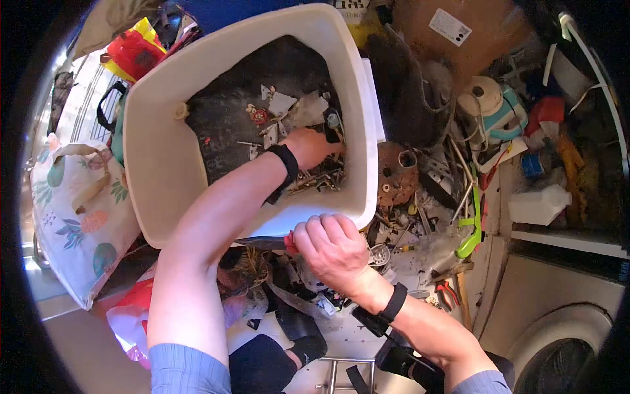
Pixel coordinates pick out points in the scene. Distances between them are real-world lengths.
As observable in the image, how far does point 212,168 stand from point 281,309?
496 mm

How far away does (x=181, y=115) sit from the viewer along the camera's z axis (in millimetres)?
428

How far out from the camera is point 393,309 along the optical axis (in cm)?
26.6

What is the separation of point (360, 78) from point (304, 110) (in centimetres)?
26.6

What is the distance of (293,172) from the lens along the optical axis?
317 millimetres

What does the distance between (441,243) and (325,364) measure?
65.2 centimetres

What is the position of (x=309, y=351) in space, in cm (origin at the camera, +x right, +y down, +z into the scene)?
(-6.0, 46.8, 51.1)

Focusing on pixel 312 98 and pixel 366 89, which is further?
pixel 312 98

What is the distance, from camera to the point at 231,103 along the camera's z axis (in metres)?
0.52

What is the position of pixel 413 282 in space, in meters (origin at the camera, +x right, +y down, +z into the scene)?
(0.280, 0.258, 0.588)

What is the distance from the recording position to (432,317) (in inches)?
9.94

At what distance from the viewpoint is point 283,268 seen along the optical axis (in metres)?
0.53

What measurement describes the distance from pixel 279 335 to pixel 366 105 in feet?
2.19

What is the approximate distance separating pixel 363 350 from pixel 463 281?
0.44m

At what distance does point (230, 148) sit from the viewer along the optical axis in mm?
546

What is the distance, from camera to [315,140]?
0.39m

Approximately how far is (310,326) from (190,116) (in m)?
0.79

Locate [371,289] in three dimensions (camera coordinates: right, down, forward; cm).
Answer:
(6.6, 13.0, 28.3)

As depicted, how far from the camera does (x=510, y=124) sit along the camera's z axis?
1.398ft

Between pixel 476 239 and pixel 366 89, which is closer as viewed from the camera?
pixel 366 89
